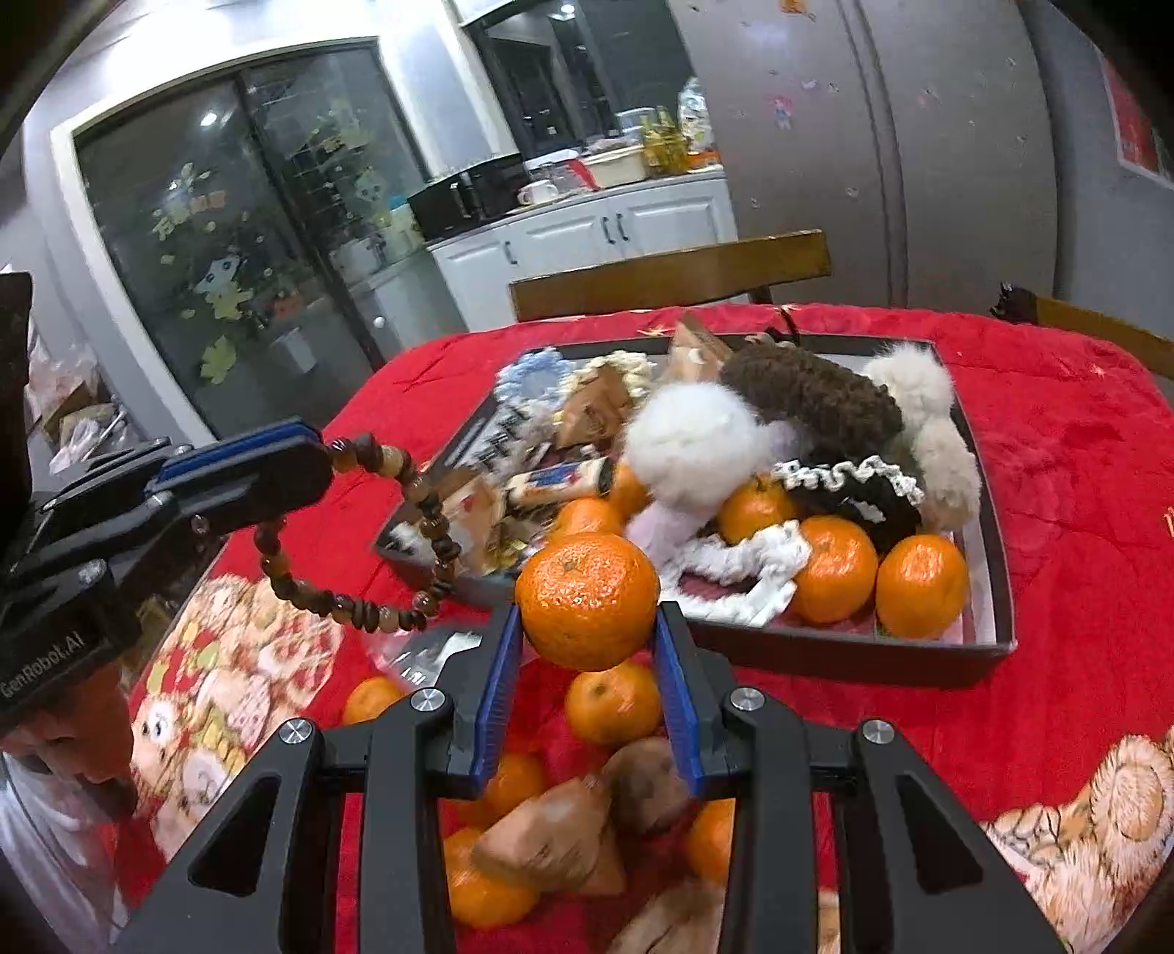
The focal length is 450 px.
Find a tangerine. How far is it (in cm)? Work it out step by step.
Location: (588, 591)
Endpoints: (571, 536), (610, 668)
Apparent span = √((610 - 571)² + (668 - 536)²) = 138 px
Physical span ≈ 3.7 cm
Distance from the camera = focal length · physical span / apparent span = 450 · 3.7 / 138 = 12.1 cm
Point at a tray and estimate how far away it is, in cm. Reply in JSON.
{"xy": [850, 654], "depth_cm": 13.2}
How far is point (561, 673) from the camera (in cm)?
19.6
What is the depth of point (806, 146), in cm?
69.2
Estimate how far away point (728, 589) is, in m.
0.183
